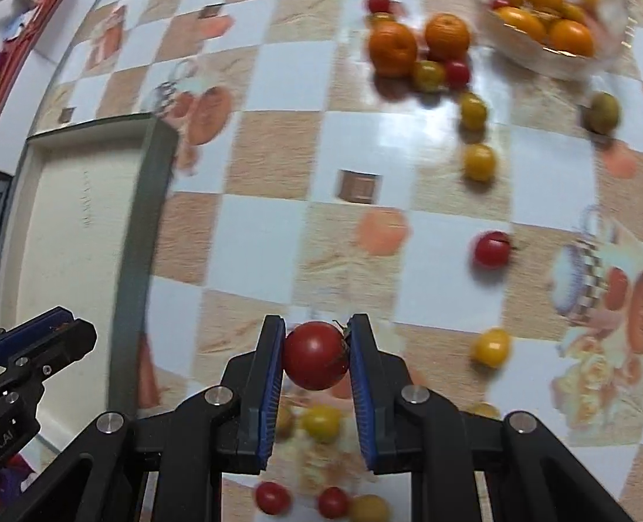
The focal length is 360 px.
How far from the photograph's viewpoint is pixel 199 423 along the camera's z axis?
0.07 metres

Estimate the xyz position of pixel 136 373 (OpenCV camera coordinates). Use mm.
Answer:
(-137, 86, 235)

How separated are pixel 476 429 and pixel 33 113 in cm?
179.3

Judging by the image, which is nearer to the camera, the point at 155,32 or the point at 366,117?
the point at 366,117

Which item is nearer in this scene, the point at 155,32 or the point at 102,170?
the point at 102,170

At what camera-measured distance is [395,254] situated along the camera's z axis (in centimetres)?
20.5

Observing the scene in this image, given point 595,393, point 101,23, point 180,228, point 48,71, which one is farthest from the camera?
point 48,71

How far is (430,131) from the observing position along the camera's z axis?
209mm

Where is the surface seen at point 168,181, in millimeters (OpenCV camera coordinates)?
(-116, -59, 252)

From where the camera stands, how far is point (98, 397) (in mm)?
243

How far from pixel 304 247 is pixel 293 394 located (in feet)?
0.30

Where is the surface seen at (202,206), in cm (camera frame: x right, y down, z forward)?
(-8.4, -3.7, 24.3)

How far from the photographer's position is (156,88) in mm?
277

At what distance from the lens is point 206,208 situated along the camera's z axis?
0.791ft

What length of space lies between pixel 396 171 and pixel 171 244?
0.537 ft

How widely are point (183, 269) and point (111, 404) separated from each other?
11.2 cm

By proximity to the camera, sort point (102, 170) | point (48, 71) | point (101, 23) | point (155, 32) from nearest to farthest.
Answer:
point (102, 170)
point (155, 32)
point (101, 23)
point (48, 71)

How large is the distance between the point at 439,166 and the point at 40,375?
0.795ft

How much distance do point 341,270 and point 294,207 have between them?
0.05 m

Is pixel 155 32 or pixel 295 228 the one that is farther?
pixel 155 32

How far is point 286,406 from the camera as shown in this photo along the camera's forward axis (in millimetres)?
209

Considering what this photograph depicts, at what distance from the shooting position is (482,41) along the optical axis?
0.21m

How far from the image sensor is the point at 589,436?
6.13 inches
